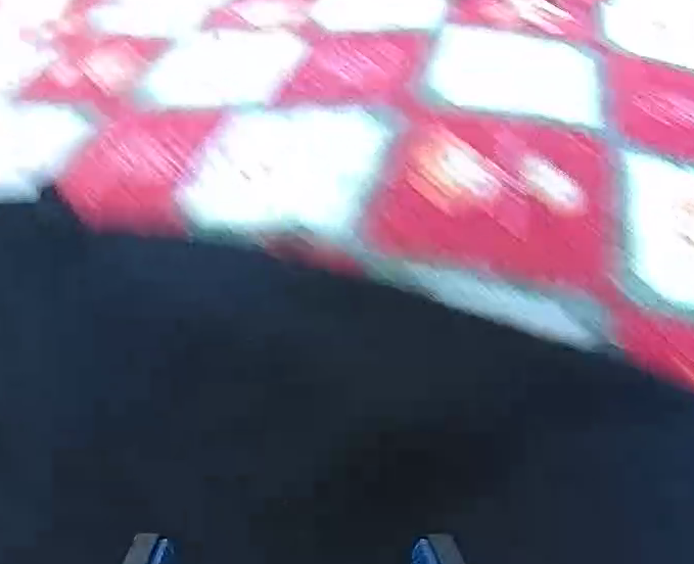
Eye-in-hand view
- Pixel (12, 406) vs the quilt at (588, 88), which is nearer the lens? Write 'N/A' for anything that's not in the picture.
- Pixel (12, 406).
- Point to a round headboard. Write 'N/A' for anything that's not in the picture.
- N/A
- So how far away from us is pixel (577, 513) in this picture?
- 6 inches.
